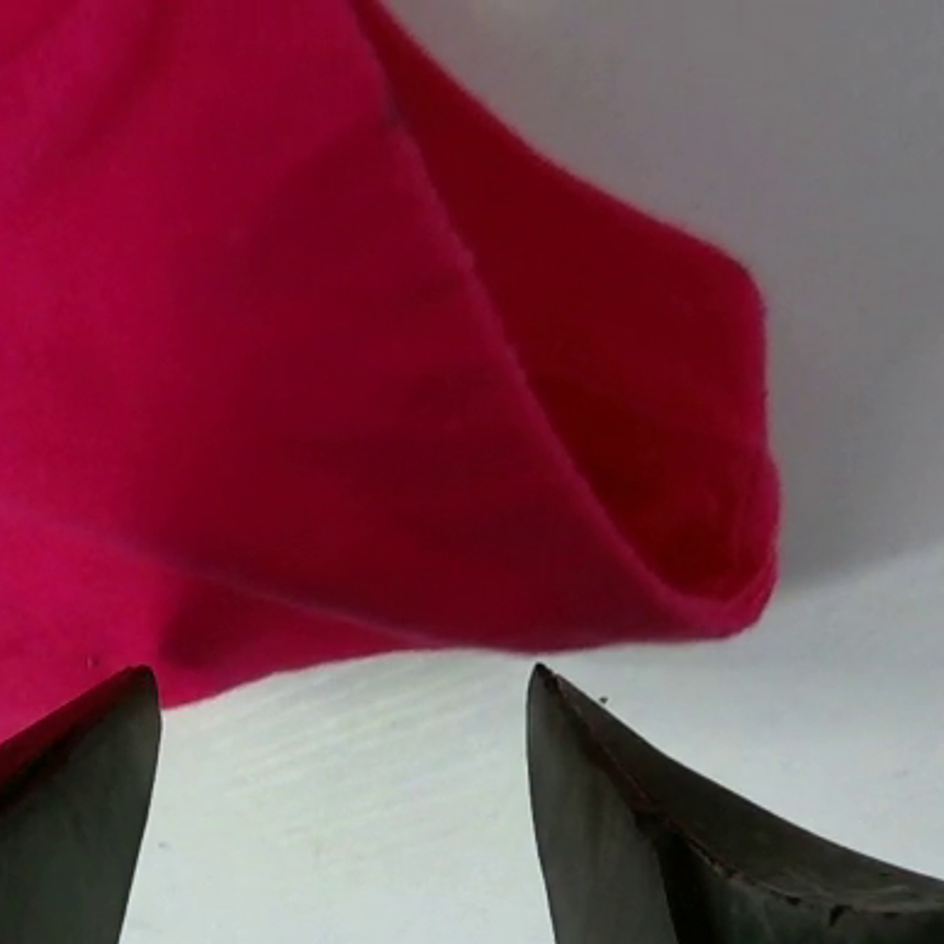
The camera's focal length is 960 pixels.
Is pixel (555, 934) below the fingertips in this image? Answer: yes
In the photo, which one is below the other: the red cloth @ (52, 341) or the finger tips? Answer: the finger tips
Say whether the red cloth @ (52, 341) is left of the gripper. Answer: yes
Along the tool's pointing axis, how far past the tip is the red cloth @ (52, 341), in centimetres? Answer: 2.6
